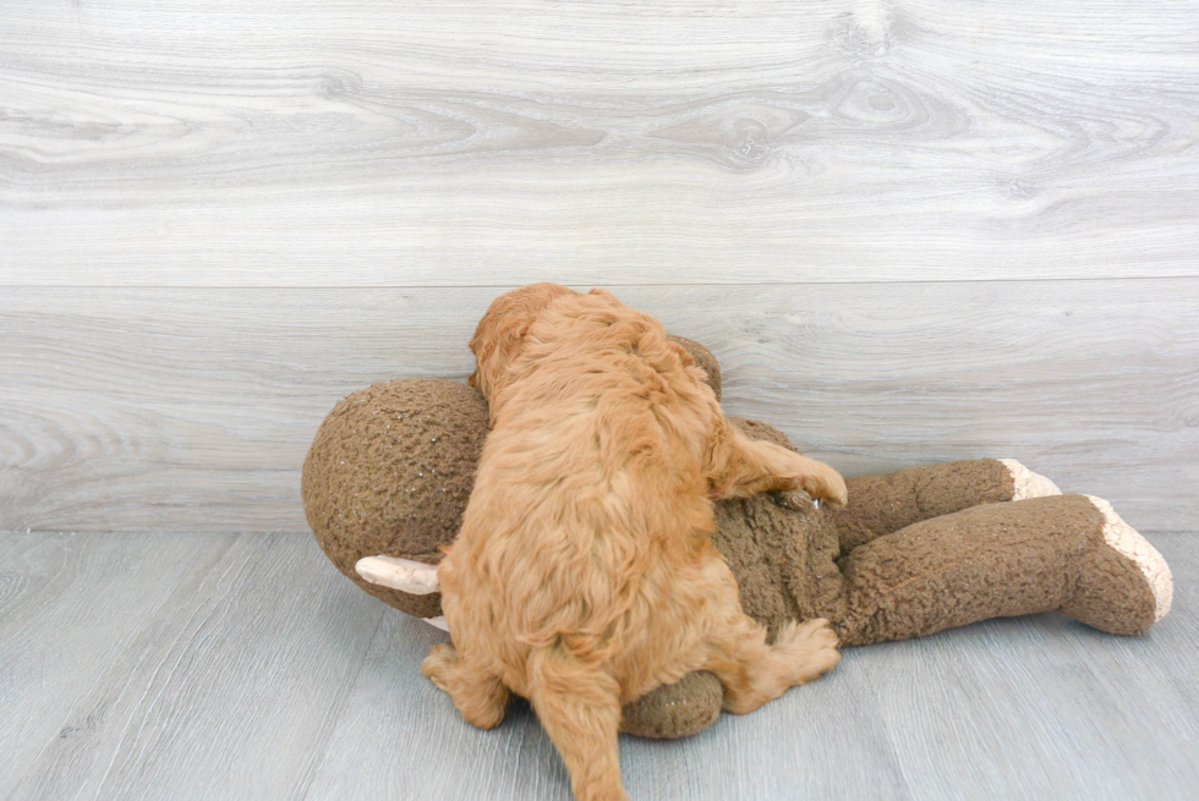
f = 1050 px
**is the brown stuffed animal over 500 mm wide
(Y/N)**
N

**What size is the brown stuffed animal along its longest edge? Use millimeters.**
580

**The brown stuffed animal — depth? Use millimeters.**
688

